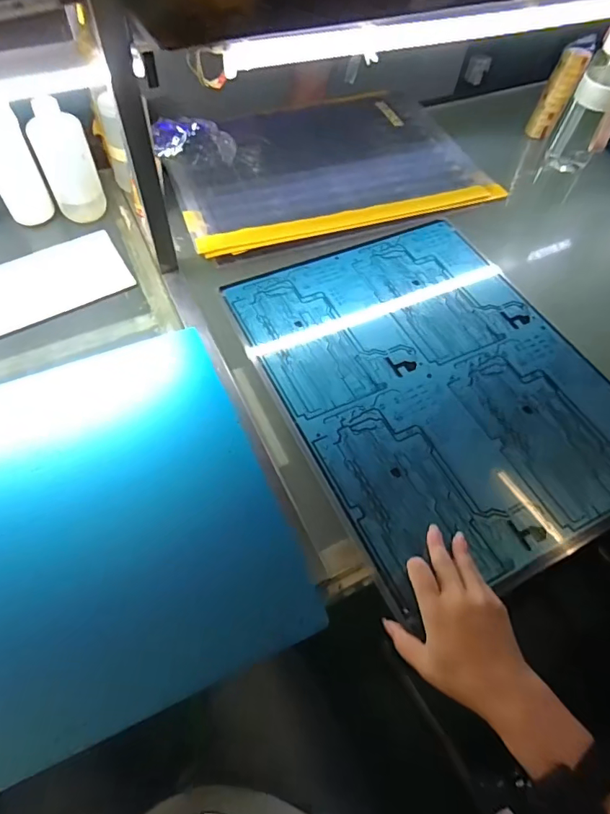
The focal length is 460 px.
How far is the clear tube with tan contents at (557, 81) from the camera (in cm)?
89.5
